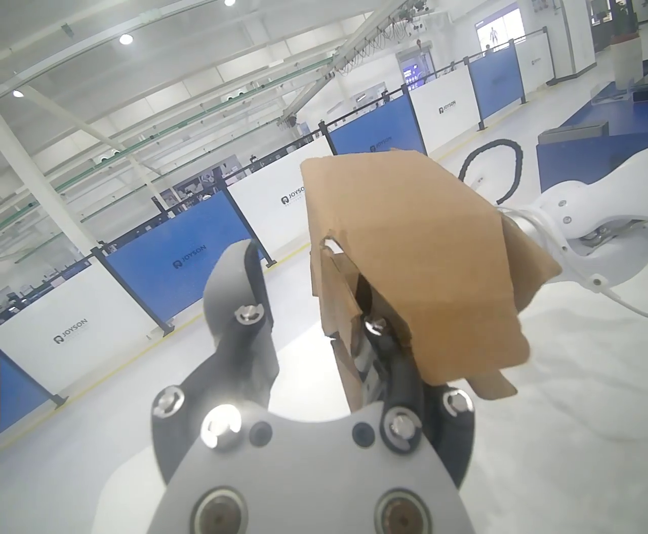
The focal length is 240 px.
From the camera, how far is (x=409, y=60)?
499.6 cm

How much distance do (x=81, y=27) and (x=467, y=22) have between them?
6.586 m

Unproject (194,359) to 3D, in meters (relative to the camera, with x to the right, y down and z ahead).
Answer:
(-1.097, 0.849, 2.184)

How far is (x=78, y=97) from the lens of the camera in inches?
136.07

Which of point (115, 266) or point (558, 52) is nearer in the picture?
point (115, 266)

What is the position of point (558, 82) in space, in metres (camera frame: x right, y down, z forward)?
(4.433, -3.352, 3.874)

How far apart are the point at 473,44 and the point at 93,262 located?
7462 millimetres

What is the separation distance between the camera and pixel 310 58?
5.463 metres

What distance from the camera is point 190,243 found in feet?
9.406

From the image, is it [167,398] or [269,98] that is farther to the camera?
[269,98]

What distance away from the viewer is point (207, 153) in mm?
5125

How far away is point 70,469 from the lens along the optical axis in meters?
1.623

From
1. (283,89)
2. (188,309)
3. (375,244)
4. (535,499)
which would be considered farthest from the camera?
(283,89)

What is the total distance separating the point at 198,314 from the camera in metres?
3.086

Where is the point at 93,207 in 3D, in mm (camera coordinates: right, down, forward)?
(-4049, -1101, 4235)

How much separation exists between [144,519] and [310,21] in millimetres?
6823

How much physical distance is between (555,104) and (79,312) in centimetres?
684.8

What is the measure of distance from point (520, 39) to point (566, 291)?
607.0 cm

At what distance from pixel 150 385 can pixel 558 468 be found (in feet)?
9.097

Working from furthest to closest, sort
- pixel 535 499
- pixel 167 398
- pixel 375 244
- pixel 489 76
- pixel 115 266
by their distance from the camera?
pixel 489 76, pixel 115 266, pixel 535 499, pixel 375 244, pixel 167 398

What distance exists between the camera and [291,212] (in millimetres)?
3231

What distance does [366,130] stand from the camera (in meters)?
3.238

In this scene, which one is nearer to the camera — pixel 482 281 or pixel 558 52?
pixel 482 281
